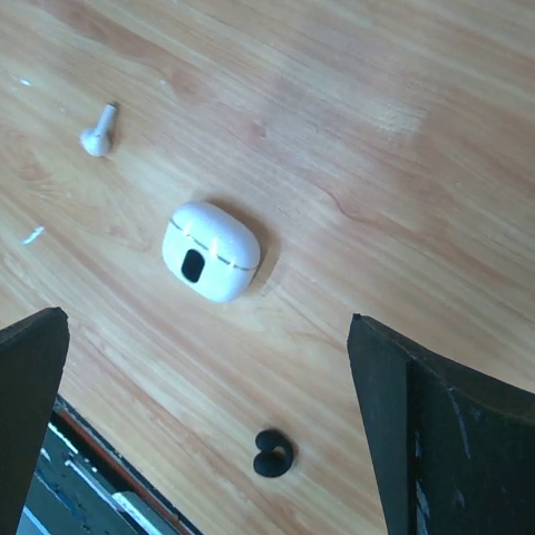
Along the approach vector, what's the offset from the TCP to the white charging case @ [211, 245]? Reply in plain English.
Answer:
0.078 meters along the approach axis.
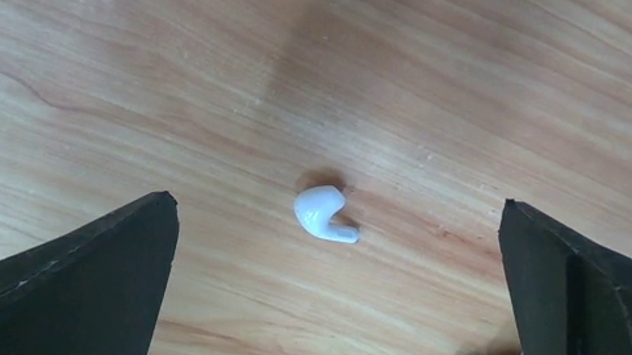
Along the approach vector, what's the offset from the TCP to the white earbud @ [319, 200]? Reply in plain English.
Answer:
0.029 meters along the approach axis.
